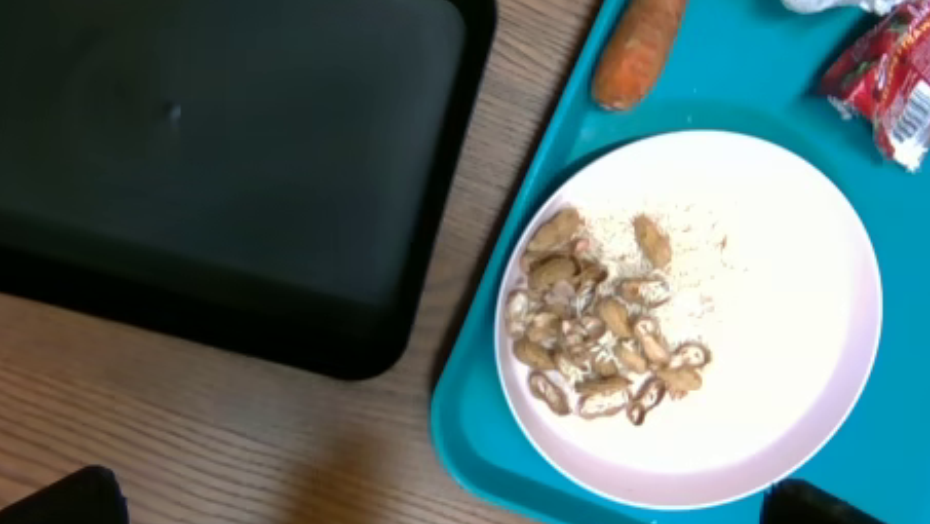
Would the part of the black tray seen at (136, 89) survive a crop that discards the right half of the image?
Yes.
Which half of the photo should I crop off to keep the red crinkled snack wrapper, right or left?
Left.
